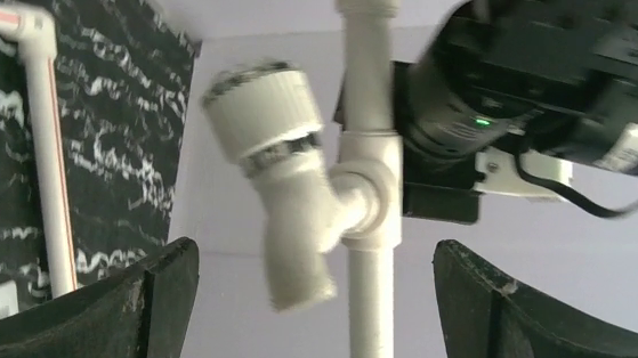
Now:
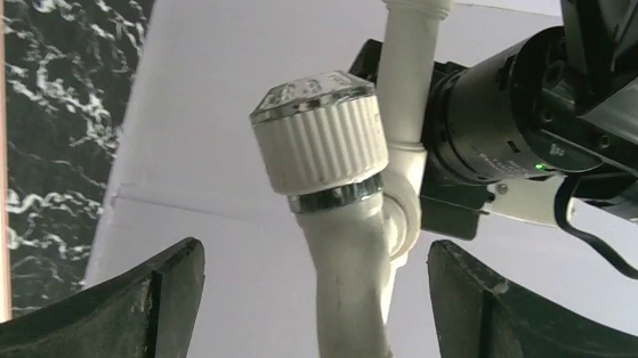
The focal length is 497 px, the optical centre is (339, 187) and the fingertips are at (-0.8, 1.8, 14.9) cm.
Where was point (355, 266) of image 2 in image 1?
[293, 208]
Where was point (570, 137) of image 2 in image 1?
[500, 88]
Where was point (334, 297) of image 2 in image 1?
[277, 232]
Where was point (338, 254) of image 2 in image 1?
[280, 202]
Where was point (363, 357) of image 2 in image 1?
[297, 275]
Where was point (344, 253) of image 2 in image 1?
[284, 200]
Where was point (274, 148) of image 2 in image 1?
[218, 123]
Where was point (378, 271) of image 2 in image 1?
[316, 212]
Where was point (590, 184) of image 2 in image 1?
[546, 136]
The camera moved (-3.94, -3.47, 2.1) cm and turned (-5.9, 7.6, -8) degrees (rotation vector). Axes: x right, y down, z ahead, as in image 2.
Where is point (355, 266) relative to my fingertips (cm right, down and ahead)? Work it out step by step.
Same point in image 1: (293, 208)
Lens distortion: small
Corrected for the turn = (293, 208) rotated by (5.9, -7.6, 8) degrees = (226, 145)
Shift in x = 226 - 355 = -129 px
Pixels from centre = 226 - 339 = -113 px
Depth = (focal length * move right - pixels from centre * move ahead) / shift = (497 * (-3.94) - (-113) * 2.1) / (-129) = (-1958.18 - (-237.3)) / (-129) = -1720.88 / (-129) = 13.3 cm
Right of the camera = (x - centre x) * depth / focal length = (355 - 339) * 13.3 / 497 = 0.4 cm
Down from the camera = (y - centre y) * depth / focal length = (266 - 187) * 13.3 / 497 = 2.1 cm
From the fingertips = (right, down, depth) - fingertips = (0.4, 2.1, 13.3) - (-0.8, 1.8, 14.9) = (1.2, 0.3, -1.6) cm
Between the fingers? maybe
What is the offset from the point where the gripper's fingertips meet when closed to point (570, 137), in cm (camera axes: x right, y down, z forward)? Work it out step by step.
Same point in image 1: (500, 88)
Lens distortion: small
Corrected for the turn = (500, 88) rotated by (5.9, -7.6, 8) degrees = (448, 57)
Shift in x = 448 - 570 = -122 px
Pixels from centre = 448 - 339 = 109 px
Depth = (focal length * move right - pixels from centre * move ahead) / shift = (497 * (-3.94) - 109 * 2.1) / (-122) = (-1958.18 - 228.9) / (-122) = -2187.08 / (-122) = 17.9 cm
Right of the camera = (x - centre x) * depth / focal length = (570 - 339) * 17.9 / 497 = 8.3 cm
Down from the camera = (y - centre y) * depth / focal length = (137 - 187) * 17.9 / 497 = -1.8 cm
From the fingertips = (right, down, depth) - fingertips = (8.3, -1.8, 17.9) - (-0.8, 1.8, 14.9) = (9.1, -3.6, 3.0) cm
Between the fingers? no
